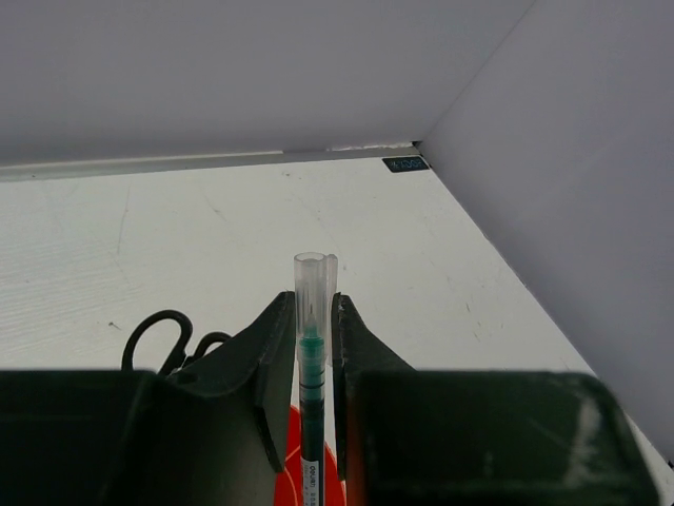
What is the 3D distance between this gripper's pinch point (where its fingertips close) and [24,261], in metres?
0.319

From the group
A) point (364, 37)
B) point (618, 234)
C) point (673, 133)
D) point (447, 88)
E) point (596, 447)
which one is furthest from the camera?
point (447, 88)

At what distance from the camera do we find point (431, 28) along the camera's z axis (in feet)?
1.844

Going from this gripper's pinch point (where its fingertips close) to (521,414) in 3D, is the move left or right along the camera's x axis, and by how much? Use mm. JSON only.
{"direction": "right", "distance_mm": 21}

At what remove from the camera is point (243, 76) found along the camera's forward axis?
0.471 m

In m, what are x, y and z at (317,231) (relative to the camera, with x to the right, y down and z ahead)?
(-0.015, -0.033, 0.528)

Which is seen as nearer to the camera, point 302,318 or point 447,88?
point 302,318

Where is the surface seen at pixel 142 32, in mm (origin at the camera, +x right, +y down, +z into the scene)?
(-167, -202, 367)

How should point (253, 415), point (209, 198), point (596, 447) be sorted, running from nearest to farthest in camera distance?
point (596, 447), point (253, 415), point (209, 198)

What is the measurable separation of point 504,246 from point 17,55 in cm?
71.6

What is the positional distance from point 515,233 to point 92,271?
658 millimetres

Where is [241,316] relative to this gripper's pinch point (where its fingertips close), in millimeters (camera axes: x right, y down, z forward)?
(-81, 42, 259)

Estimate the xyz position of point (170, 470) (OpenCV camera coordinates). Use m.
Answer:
(-0.016, 0.022, 0.042)

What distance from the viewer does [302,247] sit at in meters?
0.500

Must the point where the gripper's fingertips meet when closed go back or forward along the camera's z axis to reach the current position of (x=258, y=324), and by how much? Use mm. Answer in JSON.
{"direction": "back", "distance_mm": 39}

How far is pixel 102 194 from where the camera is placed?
41.7 cm

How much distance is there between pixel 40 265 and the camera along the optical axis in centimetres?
34.9

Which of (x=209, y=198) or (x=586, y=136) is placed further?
(x=586, y=136)

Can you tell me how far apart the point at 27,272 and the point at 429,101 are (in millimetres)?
636

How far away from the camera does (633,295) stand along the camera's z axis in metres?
0.619

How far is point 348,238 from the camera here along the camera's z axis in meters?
0.547

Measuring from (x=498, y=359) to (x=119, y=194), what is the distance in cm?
49.7

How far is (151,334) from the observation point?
357 millimetres

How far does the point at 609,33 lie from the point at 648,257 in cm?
32.4

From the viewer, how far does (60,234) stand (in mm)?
373

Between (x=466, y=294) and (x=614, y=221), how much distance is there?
25.9 centimetres
